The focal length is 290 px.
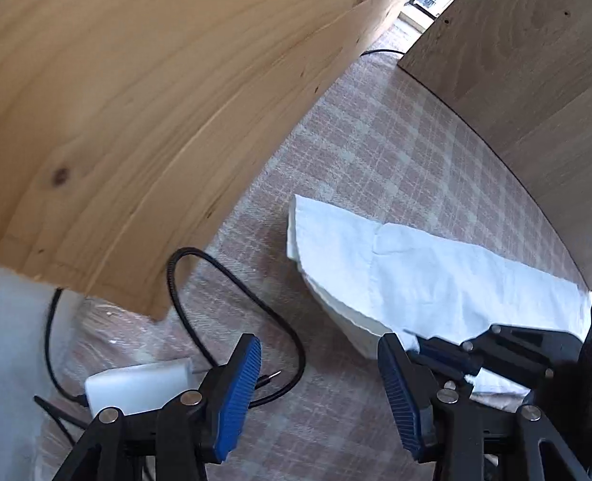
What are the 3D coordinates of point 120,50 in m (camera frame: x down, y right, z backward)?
(-0.039, -0.036, -0.042)

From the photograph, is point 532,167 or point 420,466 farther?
point 532,167

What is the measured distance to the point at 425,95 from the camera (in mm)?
268

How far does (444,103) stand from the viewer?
27.8cm

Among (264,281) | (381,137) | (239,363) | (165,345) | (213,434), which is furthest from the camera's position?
(381,137)

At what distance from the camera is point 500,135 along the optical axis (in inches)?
10.48

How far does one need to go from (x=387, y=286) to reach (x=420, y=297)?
0.028m

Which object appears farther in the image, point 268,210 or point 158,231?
point 268,210

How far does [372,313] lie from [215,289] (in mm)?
100

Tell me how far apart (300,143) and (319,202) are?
0.161 feet

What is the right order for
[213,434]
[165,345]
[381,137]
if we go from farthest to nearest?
[381,137] → [165,345] → [213,434]

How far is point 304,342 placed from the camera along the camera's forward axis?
17.0cm

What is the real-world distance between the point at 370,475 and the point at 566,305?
33.1cm

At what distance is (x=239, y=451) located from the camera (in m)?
0.141

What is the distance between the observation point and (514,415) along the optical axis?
0.057 meters

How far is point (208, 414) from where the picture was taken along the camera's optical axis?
7.0 cm

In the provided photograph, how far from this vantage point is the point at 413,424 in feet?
0.205

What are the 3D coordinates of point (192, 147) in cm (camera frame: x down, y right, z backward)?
(-3.3, -3.6, -9.5)

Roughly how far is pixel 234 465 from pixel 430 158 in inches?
11.29

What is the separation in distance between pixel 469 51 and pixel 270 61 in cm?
24.4

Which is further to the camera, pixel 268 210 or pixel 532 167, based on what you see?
pixel 532 167

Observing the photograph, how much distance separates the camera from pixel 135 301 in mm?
106

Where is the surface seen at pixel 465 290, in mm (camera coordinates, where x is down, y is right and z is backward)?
(39, 138, -209)
